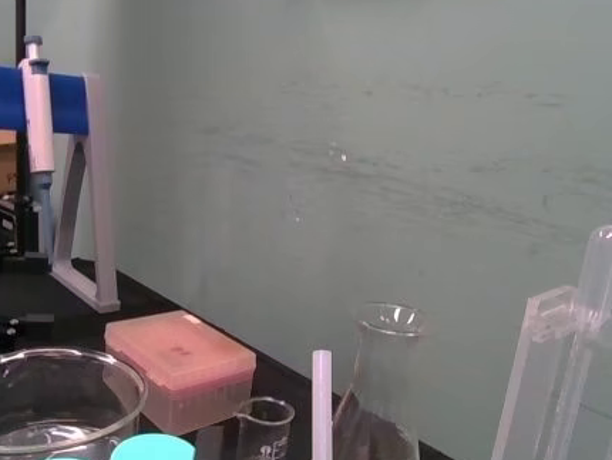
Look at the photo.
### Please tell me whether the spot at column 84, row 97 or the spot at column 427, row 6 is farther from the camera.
spot at column 427, row 6

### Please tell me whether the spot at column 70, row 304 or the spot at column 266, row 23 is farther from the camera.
spot at column 266, row 23

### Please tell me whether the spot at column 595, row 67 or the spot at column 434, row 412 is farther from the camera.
spot at column 434, row 412

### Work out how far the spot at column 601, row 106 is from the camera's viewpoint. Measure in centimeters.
60.8

